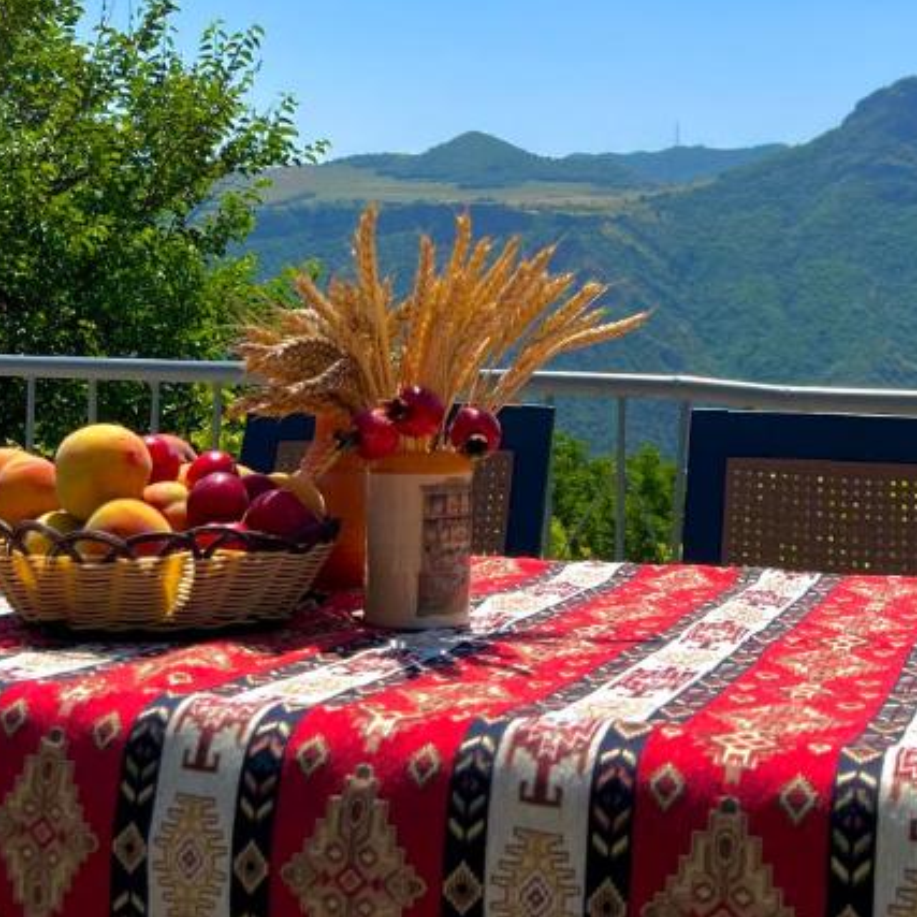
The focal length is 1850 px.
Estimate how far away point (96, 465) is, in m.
1.619
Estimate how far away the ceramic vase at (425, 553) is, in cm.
163.6
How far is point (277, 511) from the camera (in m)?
1.615
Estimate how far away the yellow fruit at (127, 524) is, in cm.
154.7
